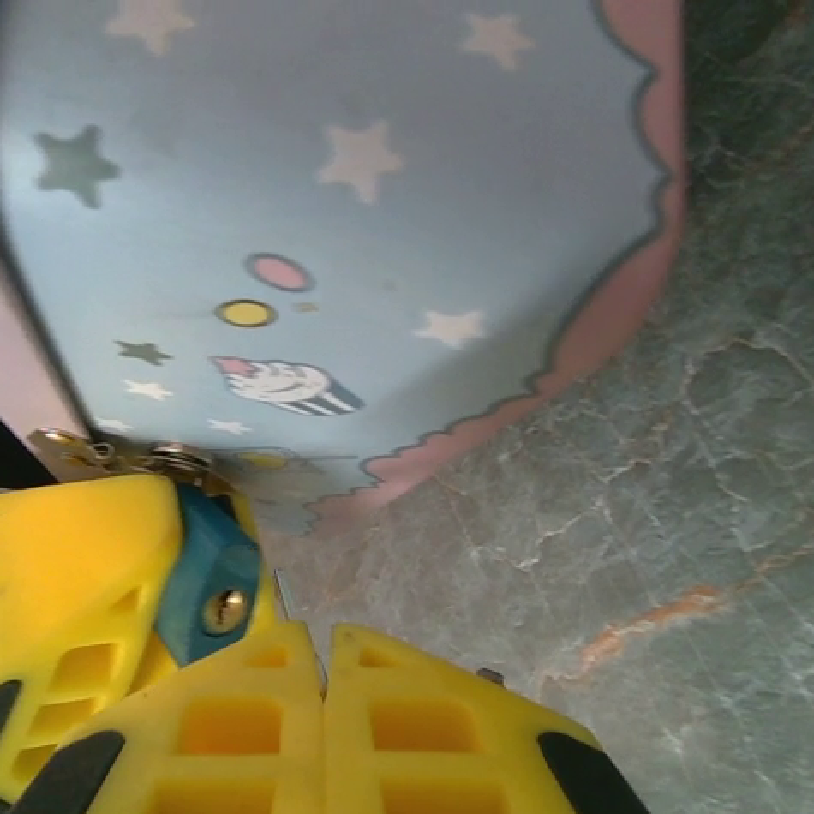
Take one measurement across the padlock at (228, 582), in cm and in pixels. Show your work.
Real span ≈ 1.5 cm
Edges: (171, 573), (259, 587)
Span in the image = √((259 - 171)² + (587 - 573)²) = 89 px
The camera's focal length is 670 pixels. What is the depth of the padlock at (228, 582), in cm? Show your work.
Depth = focal length · real span / span in the image = 670 · 1.5 / 89 = 11.3 cm
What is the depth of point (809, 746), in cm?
12.4
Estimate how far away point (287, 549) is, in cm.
40.9
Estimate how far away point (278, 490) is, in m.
0.128
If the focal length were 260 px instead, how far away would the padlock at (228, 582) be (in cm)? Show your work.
Depth = focal length · real span / span in the image = 260 · 1.5 / 89 = 4.4 cm
